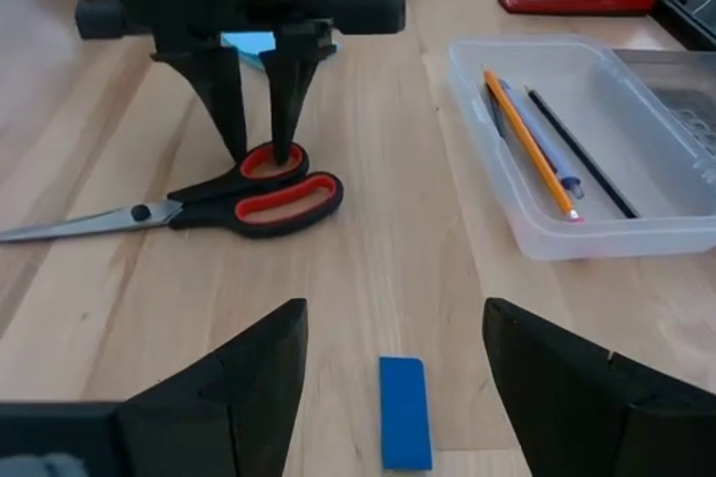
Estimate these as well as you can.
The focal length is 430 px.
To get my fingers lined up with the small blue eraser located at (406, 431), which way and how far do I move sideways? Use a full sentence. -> Taken left-right from the claw, the small blue eraser located at (406, 431) is located 1.2 centimetres right.
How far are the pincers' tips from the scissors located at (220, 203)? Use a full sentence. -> The Euclidean distance from the gripper fingertips to the scissors located at (220, 203) is 17.1 centimetres.
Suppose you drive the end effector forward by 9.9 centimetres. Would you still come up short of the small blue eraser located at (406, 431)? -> no
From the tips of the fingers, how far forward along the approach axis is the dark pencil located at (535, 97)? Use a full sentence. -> The forward offset of the dark pencil located at (535, 97) from the gripper's fingertips along the gripper's pointing direction is 28.2 centimetres.
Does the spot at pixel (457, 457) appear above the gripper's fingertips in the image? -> No.
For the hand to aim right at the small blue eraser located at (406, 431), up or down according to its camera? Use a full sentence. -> In my own camera frame, to point at the small blue eraser located at (406, 431) I have to go down.
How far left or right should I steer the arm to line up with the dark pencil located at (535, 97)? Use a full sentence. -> The left/right displacement of the dark pencil located at (535, 97) relative to the tool tip is 14.1 centimetres right.
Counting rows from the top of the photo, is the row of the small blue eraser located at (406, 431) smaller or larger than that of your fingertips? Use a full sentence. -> The row number is larger for the small blue eraser located at (406, 431).
